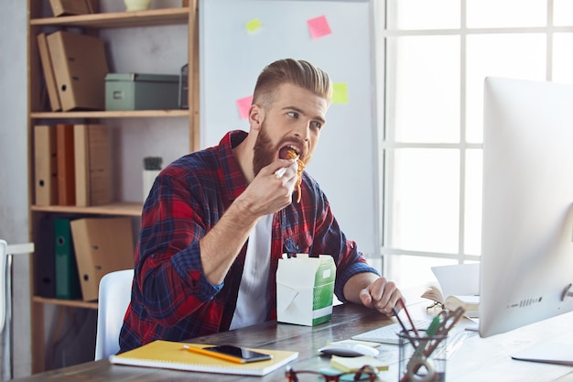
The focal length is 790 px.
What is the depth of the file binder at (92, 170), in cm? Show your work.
Edge pixels: (91, 124), (94, 205)
Physical span across the view ≈ 36.9 cm
Span in pixels = sqrt((94 - 91)^2 + (205 - 124)^2) = 81 px
Distance from the camera = focal length * physical span / span in pixels = 790 * 36.9 / 81 = 359.9 cm
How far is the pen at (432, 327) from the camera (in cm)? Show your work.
Edge pixels: (439, 316), (428, 335)
Physical span across the view ≈ 3.3 cm
Span in pixels = sqrt((439 - 428)^2 + (335 - 316)^2) = 22 px
Distance from the camera = focal length * physical span / span in pixels = 790 * 3.3 / 22 = 118.5 cm
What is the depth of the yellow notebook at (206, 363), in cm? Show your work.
Edge pixels: (109, 359), (297, 353)
Physical span across the view ≈ 33.3 cm
Span in pixels = sqrt((297 - 109)^2 + (359 - 353)^2) = 188 px
Distance from the camera = focal length * physical span / span in pixels = 790 * 33.3 / 188 = 139.9 cm
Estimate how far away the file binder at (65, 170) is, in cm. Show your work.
Edge pixels: (64, 124), (66, 205)
Physical span across the view ≈ 37.3 cm
Span in pixels = sqrt((66 - 64)^2 + (205 - 124)^2) = 81 px
Distance from the camera = focal length * physical span / span in pixels = 790 * 37.3 / 81 = 363.8 cm
